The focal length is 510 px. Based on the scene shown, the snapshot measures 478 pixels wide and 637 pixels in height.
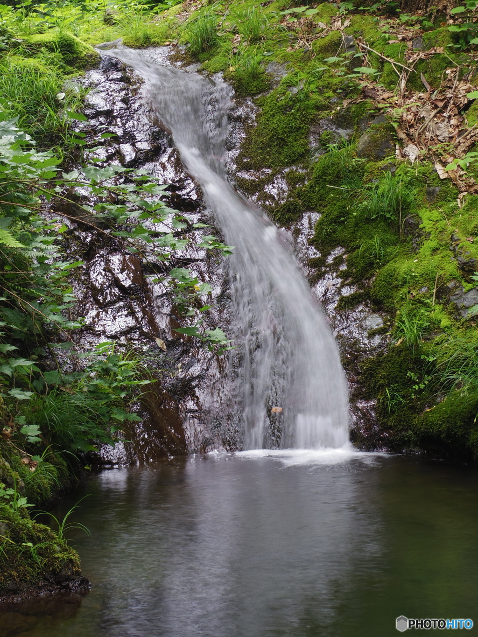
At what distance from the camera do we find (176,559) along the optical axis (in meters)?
2.46

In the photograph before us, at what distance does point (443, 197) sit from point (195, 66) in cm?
473

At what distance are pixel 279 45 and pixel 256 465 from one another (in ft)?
20.5

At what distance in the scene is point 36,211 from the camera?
315cm

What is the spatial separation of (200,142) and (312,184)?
5.79ft

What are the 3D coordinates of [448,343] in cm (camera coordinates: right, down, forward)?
(175, 21, 425)

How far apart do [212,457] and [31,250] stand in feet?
7.44

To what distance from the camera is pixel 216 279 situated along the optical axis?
5.29 m

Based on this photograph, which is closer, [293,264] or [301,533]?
[301,533]

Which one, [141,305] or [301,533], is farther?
[141,305]

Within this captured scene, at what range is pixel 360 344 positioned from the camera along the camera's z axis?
483 centimetres

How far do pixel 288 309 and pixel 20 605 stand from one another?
12.0 feet

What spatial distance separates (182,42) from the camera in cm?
852

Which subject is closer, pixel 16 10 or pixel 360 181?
pixel 360 181

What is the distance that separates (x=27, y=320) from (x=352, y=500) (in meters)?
2.34

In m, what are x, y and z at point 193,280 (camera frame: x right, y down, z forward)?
(-0.26, -0.22, 2.95)

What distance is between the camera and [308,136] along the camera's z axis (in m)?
6.40

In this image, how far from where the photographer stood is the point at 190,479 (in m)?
3.66

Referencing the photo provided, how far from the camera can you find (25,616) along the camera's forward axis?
194 cm

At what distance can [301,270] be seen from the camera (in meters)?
5.58

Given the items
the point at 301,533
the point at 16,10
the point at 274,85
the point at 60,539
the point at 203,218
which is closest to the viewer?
the point at 60,539

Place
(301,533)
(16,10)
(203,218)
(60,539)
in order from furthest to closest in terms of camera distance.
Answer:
(16,10) > (203,218) > (301,533) > (60,539)

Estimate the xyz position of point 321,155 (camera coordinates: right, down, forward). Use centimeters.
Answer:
(101, -198, 618)
